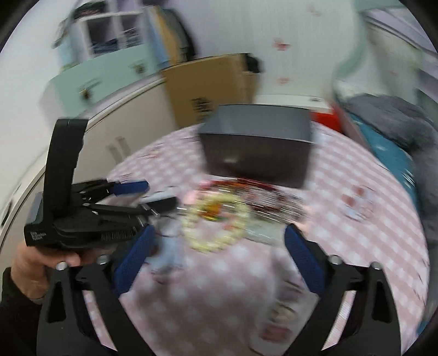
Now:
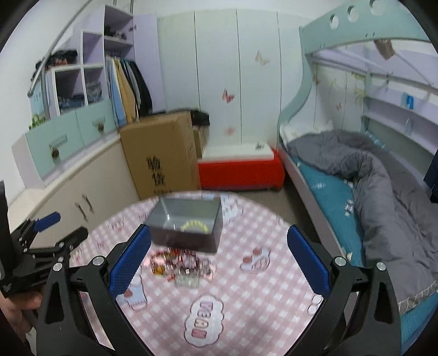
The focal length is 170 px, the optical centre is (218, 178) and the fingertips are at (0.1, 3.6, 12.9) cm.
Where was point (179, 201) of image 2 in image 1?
[249, 107]
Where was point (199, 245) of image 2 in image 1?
[281, 172]
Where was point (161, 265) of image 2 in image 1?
[217, 204]
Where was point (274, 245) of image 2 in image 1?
[377, 186]
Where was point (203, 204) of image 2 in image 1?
[287, 111]
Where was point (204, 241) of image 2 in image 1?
[292, 163]
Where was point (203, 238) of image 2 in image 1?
[291, 158]
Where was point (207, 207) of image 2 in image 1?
[292, 114]
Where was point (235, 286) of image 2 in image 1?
[339, 241]
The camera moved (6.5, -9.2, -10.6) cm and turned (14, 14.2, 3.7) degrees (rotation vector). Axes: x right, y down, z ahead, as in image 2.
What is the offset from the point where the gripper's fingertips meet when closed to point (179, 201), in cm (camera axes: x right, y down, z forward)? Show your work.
In image 1: (249, 107)
Lens distortion: too large to triangulate
Estimated depth: about 36.7 cm
Right of the camera: about -8.5 cm
Down from the camera: about 5.1 cm
From the fingertips = (right, down, depth) - fingertips = (-8.5, 5.1, 36.7) - (0.1, 3.6, 12.9) = (-8.6, 1.5, 23.8) cm
Is that point where the fingertips would close? no
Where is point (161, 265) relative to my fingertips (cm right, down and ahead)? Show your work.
In image 1: (217, 204)
Lens distortion: too large to triangulate
Estimated depth: about 28.3 cm
Right of the camera: about -11.0 cm
Down from the camera: about 16.8 cm
From the fingertips = (right, down, depth) - fingertips = (-11.0, 16.8, 28.3) - (0.1, 3.6, 12.9) = (-11.1, 13.2, 15.4) cm
Is that point where the fingertips would close? no
